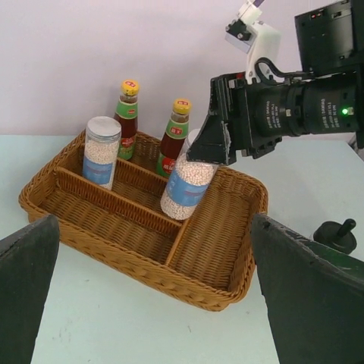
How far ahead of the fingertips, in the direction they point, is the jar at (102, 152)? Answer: About 30.9 centimetres.
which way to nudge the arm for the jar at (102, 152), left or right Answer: The jar at (102, 152)? left.
